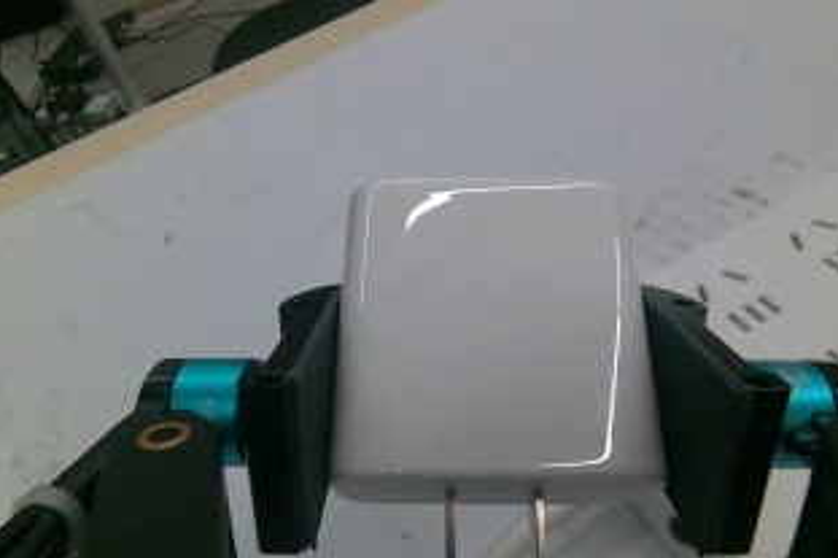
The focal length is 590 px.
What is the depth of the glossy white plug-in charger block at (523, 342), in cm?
7.7
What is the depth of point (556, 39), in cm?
35.9
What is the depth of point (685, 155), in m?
0.277
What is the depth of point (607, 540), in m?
0.173
